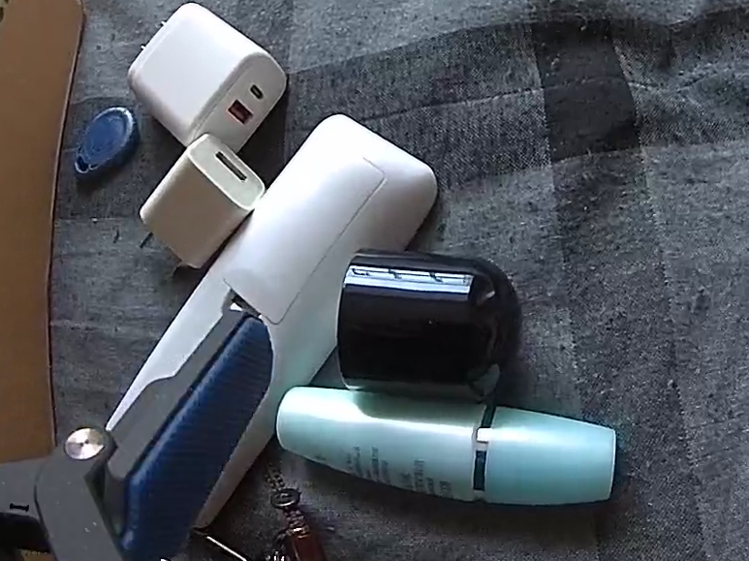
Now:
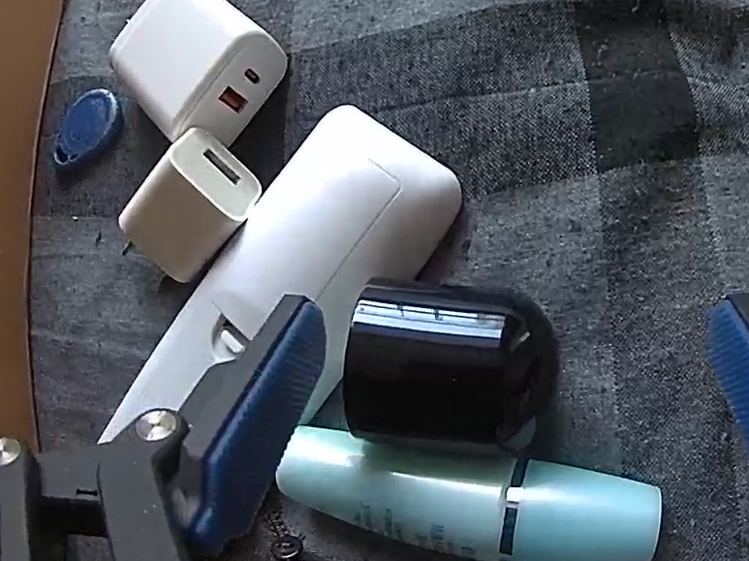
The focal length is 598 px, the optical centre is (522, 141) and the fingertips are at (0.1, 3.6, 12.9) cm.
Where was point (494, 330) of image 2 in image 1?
[463, 286]
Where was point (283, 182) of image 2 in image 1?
[282, 181]
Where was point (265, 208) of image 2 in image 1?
[267, 202]
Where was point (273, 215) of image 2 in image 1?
[275, 207]
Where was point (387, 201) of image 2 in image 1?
[372, 191]
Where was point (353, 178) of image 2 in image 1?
[343, 174]
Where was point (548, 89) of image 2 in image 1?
[509, 96]
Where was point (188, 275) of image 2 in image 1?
[200, 261]
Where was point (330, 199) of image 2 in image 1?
[324, 191]
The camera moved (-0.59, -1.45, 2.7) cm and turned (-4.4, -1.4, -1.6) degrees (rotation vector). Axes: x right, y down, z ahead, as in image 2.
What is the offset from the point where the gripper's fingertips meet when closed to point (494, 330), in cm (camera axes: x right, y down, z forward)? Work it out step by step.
Same point in image 1: (463, 286)
Lens distortion: small
Corrected for the turn = (463, 286) rotated by (4.4, 1.4, 1.6) degrees = (475, 236)
Shift in y = 236 - 330 = -94 px
Pixels from centre = 236 - 141 = 95 px
Depth = (focal length * move down - pixels from centre * move ahead) / shift = (598 * (-1.45) - 95 * 2.7) / (-94) = (-867.1 - 256.5) / (-94) = -1123.6 / (-94) = 12.0 cm
Right of the camera = (x - centre x) * depth / focal length = (494 - 522) * 12.0 / 598 = -0.6 cm
Down from the camera = (y - centre y) * depth / focal length = (330 - 141) * 12.0 / 598 = 3.8 cm
From the fingertips = (right, down, depth) - fingertips = (-0.6, 3.8, 12.0) - (0.1, 3.6, 12.9) = (-0.7, 0.2, -0.9) cm
Is that point where the fingertips would close? yes
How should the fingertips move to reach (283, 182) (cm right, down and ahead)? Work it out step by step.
Same point in image 1: (282, 181)
Lens distortion: small
Corrected for the turn = (282, 181) rotated by (4.4, 1.4, 1.6) degrees = (299, 128)
Shift in y = 128 - 182 = -54 px
Pixels from centre = 128 - 141 = -13 px
Depth = (focal length * move down - pixels from centre * move ahead) / shift = (598 * (-1.45) - (-13) * 2.7) / (-54) = (-867.1 - (-35.1)) / (-54) = -832 / (-54) = 15.4 cm
Right of the camera: about -6.5 cm
Down from the camera: about 1.1 cm
From the fingertips = (right, down, depth) - fingertips = (-6.5, 1.1, 15.4) - (0.1, 3.6, 12.9) = (-6.6, -2.5, 2.5) cm
Is that point where the fingertips would close? no
